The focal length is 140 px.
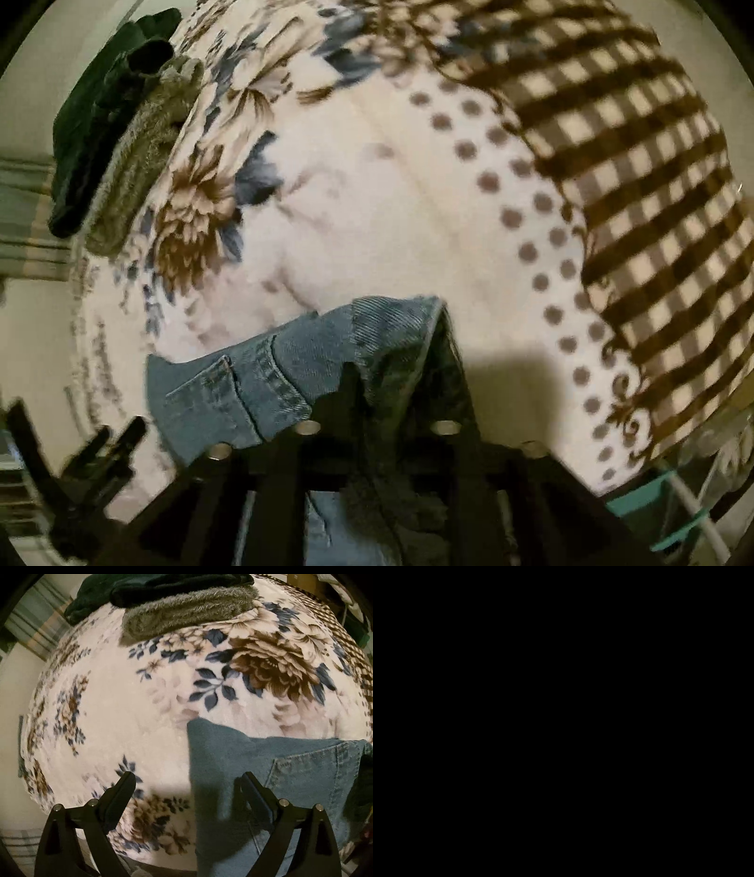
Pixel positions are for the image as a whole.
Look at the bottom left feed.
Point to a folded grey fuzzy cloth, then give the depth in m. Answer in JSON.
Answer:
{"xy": [186, 609], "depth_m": 0.206}

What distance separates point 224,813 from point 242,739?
10.1 cm

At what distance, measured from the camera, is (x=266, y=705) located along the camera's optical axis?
180 mm

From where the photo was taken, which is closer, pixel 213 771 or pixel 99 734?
pixel 213 771

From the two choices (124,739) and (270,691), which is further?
(124,739)

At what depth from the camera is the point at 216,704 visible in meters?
0.20

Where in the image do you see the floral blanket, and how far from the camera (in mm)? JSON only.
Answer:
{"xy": [140, 718], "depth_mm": 231}

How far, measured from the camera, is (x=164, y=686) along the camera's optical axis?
0.23 meters

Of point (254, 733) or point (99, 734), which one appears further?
point (99, 734)

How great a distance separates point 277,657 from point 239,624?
109 millimetres

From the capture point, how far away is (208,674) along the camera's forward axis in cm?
21.3

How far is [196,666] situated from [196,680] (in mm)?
27

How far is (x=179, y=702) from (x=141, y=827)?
23.1 cm

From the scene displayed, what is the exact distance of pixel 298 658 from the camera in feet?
0.56

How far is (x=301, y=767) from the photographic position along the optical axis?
13.6 centimetres

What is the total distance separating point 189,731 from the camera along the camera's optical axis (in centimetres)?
20.9

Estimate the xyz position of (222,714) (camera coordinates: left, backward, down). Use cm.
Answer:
(-5.1, -19.6, -2.3)

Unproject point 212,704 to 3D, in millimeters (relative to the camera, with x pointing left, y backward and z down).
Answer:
(-38, -203, -39)

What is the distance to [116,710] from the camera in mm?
247
